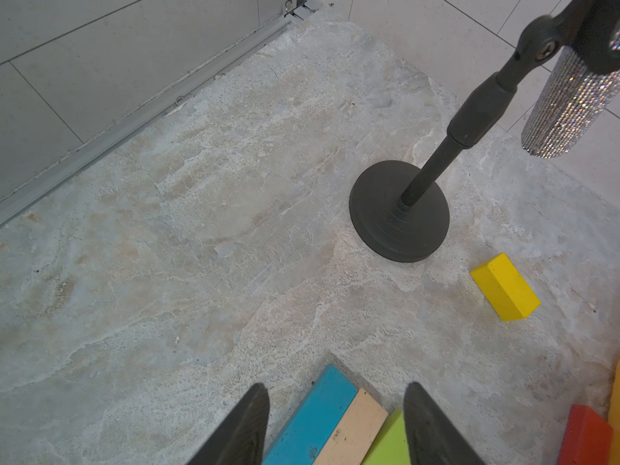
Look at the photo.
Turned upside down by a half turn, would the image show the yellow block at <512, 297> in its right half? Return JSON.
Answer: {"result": "no"}
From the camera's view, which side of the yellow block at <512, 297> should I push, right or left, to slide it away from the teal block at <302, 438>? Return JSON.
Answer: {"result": "left"}
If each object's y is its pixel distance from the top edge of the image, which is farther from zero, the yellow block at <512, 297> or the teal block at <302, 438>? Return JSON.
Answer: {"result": "the teal block"}
